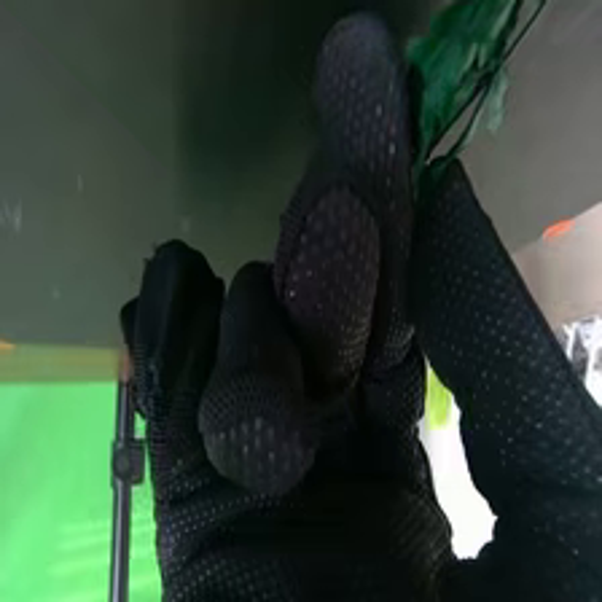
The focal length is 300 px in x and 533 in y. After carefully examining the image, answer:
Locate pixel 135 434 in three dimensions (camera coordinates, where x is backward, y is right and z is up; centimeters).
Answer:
(-37.0, -20.6, -9.3)

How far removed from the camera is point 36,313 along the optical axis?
0.19 meters

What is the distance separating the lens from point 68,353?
248mm

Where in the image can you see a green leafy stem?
(463, 81)

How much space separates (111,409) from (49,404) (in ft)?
0.55

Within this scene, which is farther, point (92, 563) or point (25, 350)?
point (92, 563)

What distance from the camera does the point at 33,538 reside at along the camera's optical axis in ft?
2.92

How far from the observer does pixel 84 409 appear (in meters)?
0.99

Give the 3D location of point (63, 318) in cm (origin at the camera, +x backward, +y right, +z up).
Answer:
(-20.4, -16.4, -0.7)

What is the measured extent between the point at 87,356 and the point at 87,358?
1.1cm

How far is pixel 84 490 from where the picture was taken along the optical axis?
963 millimetres

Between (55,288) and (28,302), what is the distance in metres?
0.02

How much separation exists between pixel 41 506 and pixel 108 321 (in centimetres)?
100.8

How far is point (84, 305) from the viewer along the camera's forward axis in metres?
0.20

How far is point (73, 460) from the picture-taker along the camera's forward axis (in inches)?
37.80

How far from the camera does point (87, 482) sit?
0.97 meters
